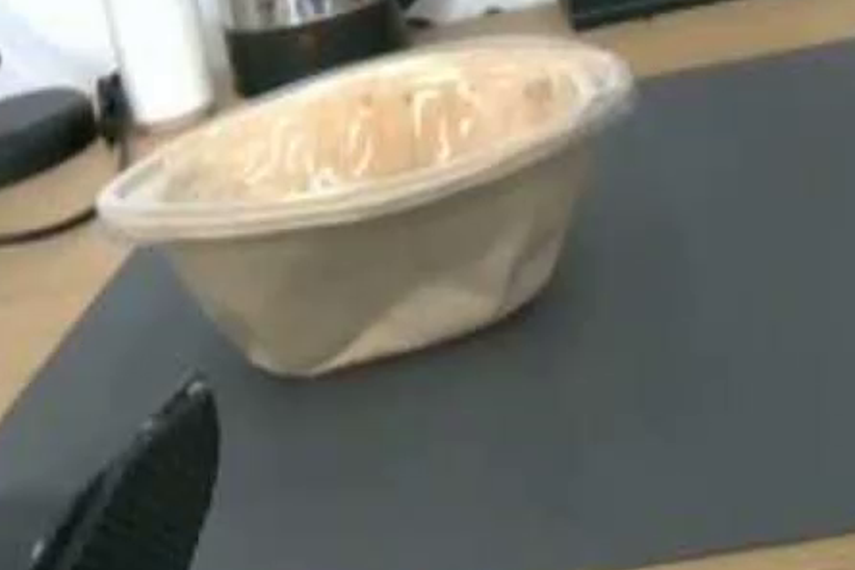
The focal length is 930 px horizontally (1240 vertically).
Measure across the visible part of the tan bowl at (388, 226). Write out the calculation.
Real size ≈ 12.3 cm
Edges: (343, 70), (422, 344)
Size in pixels = sqrt((422 - 343)^2 + (344 - 70)^2) = 285 px
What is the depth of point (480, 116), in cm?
40.8
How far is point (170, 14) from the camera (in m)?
0.70
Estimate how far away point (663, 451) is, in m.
0.29
